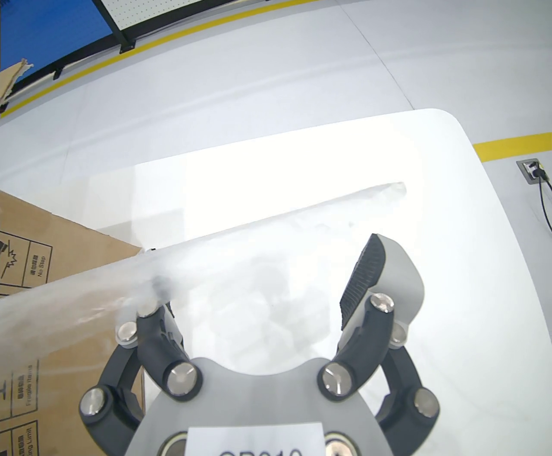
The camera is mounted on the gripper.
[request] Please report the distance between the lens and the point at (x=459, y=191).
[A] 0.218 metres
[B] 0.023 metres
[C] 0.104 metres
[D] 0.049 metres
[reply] A
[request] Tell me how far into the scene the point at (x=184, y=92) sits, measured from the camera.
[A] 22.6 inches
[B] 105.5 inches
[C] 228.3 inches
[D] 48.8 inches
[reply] D
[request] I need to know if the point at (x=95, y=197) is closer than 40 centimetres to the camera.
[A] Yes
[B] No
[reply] A
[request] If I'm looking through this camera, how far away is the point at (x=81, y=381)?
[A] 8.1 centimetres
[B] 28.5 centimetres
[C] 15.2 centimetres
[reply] C
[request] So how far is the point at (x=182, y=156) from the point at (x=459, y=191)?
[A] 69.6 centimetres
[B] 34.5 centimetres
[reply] B
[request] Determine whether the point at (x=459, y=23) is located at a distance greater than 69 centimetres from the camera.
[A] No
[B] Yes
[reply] B
